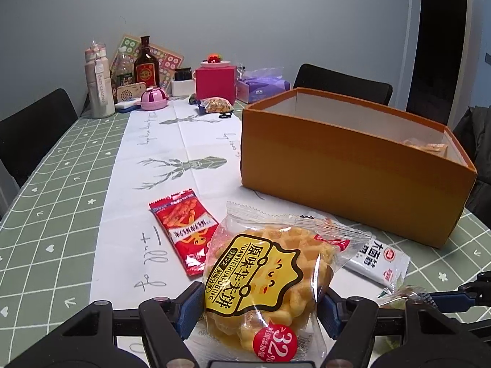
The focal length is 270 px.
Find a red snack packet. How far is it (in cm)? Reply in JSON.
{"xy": [190, 227], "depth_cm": 30.2}
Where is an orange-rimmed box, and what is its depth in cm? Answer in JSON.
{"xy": [327, 151], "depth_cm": 30.3}
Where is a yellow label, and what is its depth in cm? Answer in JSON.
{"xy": [254, 272], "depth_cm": 13.8}
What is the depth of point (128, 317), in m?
0.087
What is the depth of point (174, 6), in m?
0.738
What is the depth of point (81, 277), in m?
0.241
